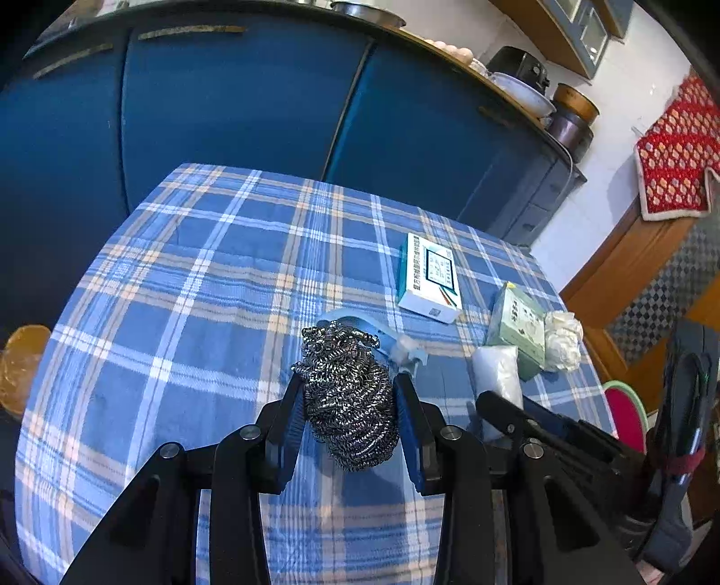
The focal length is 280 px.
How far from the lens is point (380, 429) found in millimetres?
100

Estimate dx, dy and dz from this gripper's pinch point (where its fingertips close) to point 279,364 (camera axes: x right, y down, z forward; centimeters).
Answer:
(-4.3, -0.1, 2.5)

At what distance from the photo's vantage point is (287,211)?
0.256m

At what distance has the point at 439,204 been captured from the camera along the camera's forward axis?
696 mm

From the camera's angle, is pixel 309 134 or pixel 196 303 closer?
pixel 196 303

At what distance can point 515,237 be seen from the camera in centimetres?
106.4

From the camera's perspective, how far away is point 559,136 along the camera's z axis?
0.731 metres

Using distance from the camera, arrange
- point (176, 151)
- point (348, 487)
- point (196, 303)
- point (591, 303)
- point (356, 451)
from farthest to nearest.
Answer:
1. point (591, 303)
2. point (176, 151)
3. point (196, 303)
4. point (348, 487)
5. point (356, 451)

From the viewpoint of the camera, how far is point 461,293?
25.7 centimetres

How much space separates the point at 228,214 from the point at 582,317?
1.438 metres

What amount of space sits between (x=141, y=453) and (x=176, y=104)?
42.7 cm

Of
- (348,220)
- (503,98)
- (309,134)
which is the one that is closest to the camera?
(348,220)

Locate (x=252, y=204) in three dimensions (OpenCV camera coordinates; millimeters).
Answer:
(-100, -101, 247)

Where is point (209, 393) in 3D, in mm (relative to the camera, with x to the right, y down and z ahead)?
(-77, 46, 130)

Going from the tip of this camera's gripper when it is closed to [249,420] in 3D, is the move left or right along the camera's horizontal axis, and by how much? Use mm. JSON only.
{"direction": "left", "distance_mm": 54}

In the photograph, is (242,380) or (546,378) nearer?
(242,380)

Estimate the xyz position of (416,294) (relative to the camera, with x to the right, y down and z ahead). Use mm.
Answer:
(47, -10, 203)

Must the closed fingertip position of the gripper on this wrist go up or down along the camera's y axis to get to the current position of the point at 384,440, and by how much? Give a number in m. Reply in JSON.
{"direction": "down", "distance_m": 0.019}

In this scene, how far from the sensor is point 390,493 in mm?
125

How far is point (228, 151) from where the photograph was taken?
0.365 metres

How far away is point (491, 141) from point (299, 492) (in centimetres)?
78.3

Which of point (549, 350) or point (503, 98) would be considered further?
point (503, 98)

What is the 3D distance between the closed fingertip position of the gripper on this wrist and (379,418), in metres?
0.034

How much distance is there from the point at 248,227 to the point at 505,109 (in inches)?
26.62

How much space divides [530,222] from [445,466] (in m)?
1.278

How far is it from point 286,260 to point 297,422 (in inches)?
5.76

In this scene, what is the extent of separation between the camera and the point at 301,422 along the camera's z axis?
98 millimetres
